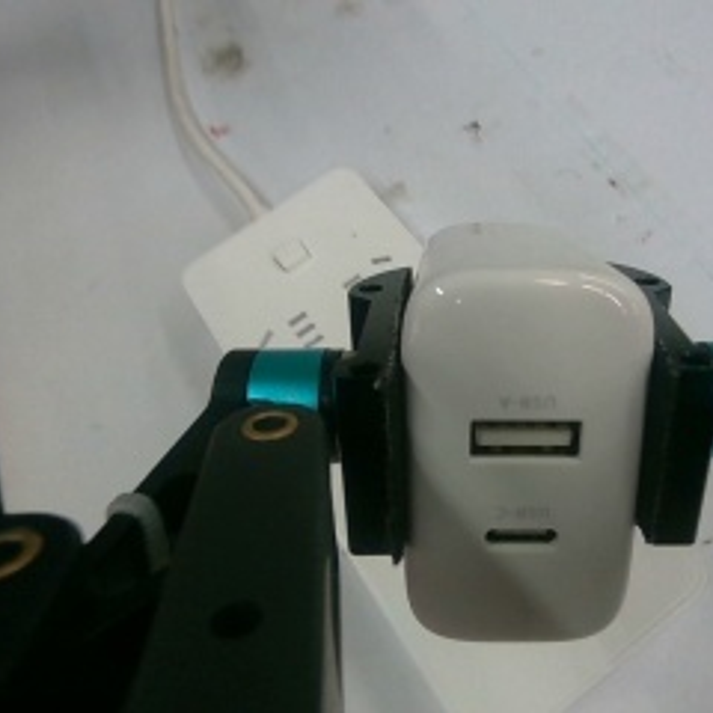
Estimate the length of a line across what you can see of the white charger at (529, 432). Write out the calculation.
Physical span ≈ 3.2 cm
Edges: (411, 432), (640, 432)
Apparent span = 640 − 411 = 229 px
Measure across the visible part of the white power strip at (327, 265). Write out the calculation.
Physical span ≈ 8.5 cm
Edges: (217, 340), (397, 219)
Apparent span = √((397 − 217)² + (340 − 219)²) = 217 px
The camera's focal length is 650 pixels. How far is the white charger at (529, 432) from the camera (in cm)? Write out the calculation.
Depth = focal length × physical span ÷ apparent span = 650 × 3.2 ÷ 229 = 9.1 cm
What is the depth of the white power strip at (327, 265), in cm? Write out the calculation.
Depth = focal length × physical span ÷ apparent span = 650 × 8.5 ÷ 217 = 25.5 cm
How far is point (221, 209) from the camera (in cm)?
31.8
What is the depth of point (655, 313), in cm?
10.0
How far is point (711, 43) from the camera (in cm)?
31.6
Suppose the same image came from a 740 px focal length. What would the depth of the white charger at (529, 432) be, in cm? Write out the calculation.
Depth = focal length × physical span ÷ apparent span = 740 × 3.2 ÷ 229 = 10.3 cm
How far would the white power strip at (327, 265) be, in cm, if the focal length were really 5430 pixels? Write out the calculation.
Depth = focal length × physical span ÷ apparent span = 5430 × 8.5 ÷ 217 = 212.7 cm
